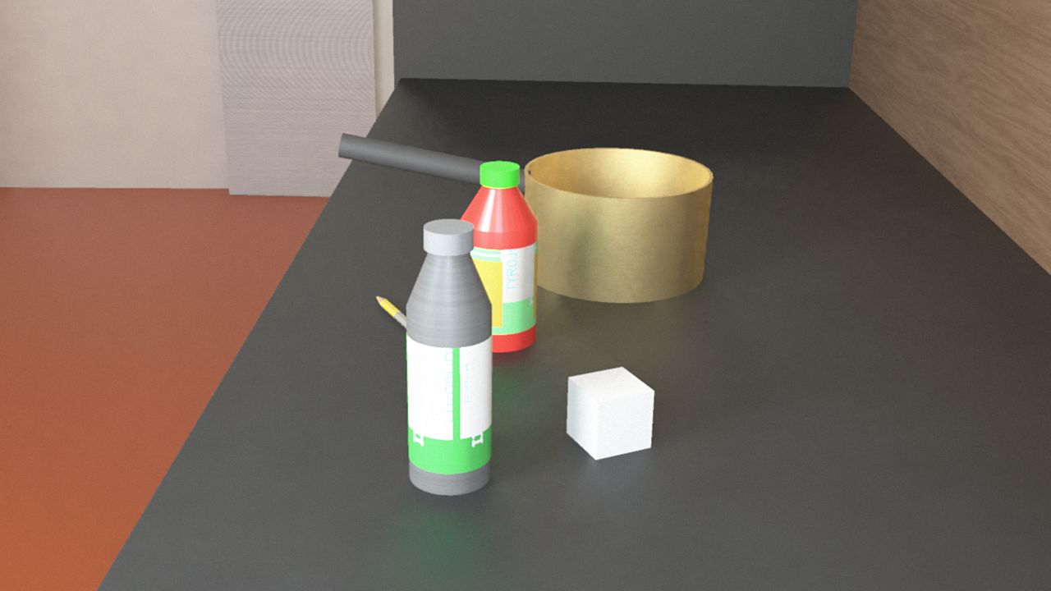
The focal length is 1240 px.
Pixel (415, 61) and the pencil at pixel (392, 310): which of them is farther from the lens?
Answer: pixel (415, 61)
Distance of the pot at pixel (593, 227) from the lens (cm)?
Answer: 105.7
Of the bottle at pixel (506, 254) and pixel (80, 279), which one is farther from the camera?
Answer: pixel (80, 279)
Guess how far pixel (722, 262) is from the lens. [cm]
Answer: 118.3
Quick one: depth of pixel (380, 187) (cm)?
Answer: 140.0
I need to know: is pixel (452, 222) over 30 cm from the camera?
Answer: yep
